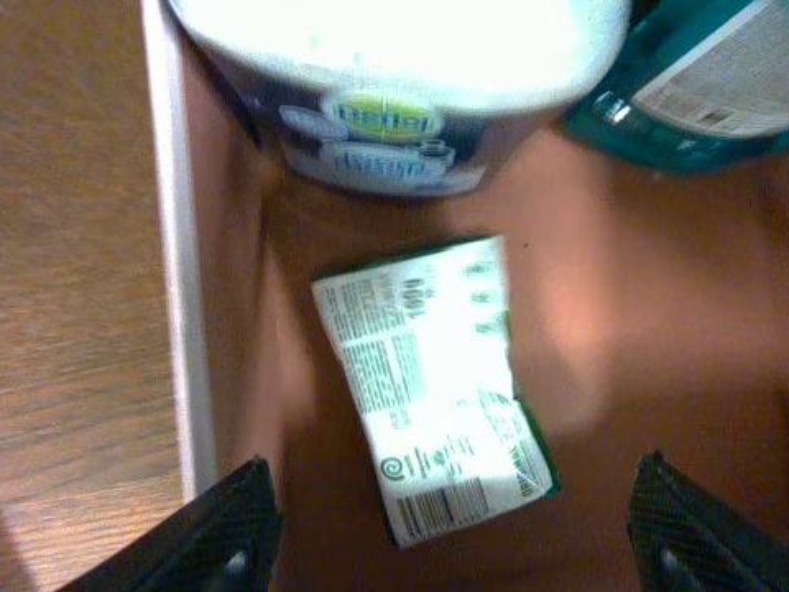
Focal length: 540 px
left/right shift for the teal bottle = 7 cm right
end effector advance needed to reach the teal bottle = 7 cm
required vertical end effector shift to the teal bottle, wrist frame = 7 cm up
